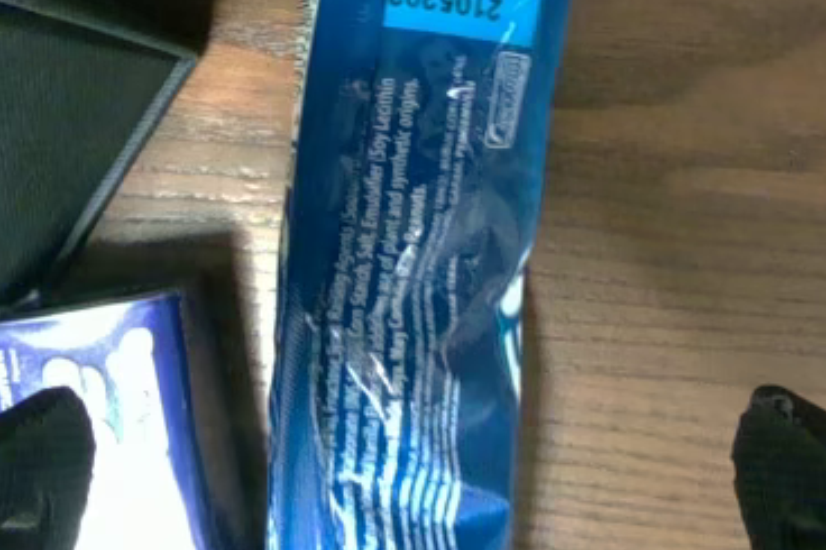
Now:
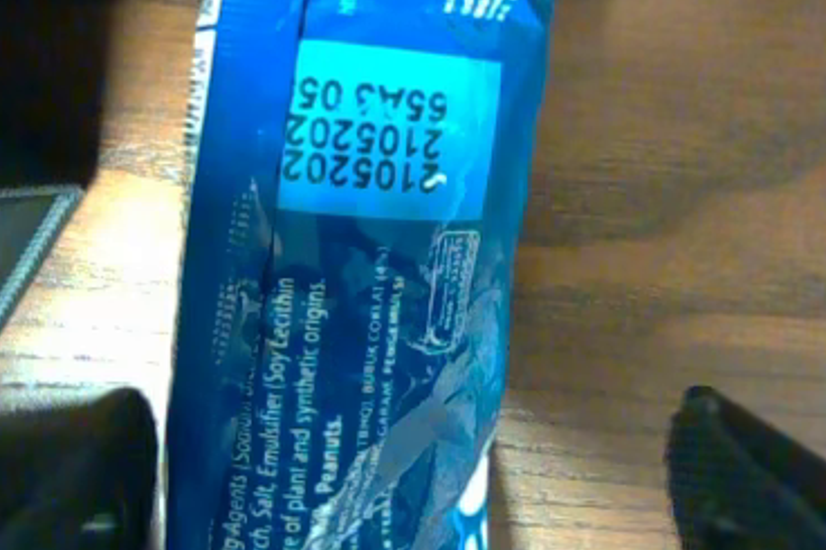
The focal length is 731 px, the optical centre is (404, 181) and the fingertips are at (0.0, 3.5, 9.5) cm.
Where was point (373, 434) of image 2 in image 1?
[447, 201]
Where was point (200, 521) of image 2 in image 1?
[317, 261]
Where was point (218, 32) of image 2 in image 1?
out of view
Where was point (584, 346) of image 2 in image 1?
[604, 192]
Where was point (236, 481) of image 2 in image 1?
[345, 231]
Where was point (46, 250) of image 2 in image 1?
[165, 108]
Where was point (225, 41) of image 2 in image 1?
out of view
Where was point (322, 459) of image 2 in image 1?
[409, 215]
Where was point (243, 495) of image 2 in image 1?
[350, 241]
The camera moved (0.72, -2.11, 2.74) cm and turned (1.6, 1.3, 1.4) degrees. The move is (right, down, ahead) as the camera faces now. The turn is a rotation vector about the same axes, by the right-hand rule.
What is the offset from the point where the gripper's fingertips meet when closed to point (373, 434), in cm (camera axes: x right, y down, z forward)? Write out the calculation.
Same point in image 1: (447, 201)
Lens distortion: small
Corrected for the turn = (447, 201) rotated by (-1.6, -1.3, -1.4) degrees = (431, 221)
Shift in y = 221 - 434 = -213 px
Pixels from centre = 221 - 181 = 40 px
Depth = (focal length * move down - pixels from centre * move ahead) / shift = (731 * (-2.11) - 40 * 2.74) / (-213) = (-1542.41 - 109.6) / (-213) = -1652.01 / (-213) = 7.8 cm
Right of the camera = (x - centre x) * depth / focal length = (373 - 404) * 7.8 / 731 = -0.3 cm
Down from the camera = (y - centre y) * depth / focal length = (434 - 181) * 7.8 / 731 = 2.7 cm
From the fingertips = (right, down, depth) - fingertips = (-0.3, 2.7, 7.8) - (0.0, 3.5, 9.5) = (-0.3, -0.8, -1.7) cm
Would closing now pinch that exact spot? maybe
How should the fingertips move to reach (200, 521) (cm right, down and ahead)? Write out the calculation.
Same point in image 1: (317, 261)
Lens distortion: small
Corrected for the turn = (317, 261) rotated by (-1.6, -1.3, -1.4) degrees = (302, 284)
Shift in y = 284 - 521 = -237 px
Pixels from centre = 284 - 181 = 103 px
Depth = (focal length * move down - pixels from centre * move ahead) / shift = (731 * (-2.11) - 103 * 2.74) / (-237) = (-1542.41 - 282.22) / (-237) = -1824.63 / (-237) = 7.7 cm
Right of the camera = (x - centre x) * depth / focal length = (200 - 404) * 7.7 / 731 = -2.1 cm
Down from the camera = (y - centre y) * depth / focal length = (521 - 181) * 7.7 / 731 = 3.6 cm
From the fingertips = (right, down, depth) - fingertips = (-2.1, 3.6, 7.7) - (0.0, 3.5, 9.5) = (-2.1, 0.1, -1.8) cm
Would closing now pinch that exact spot? maybe
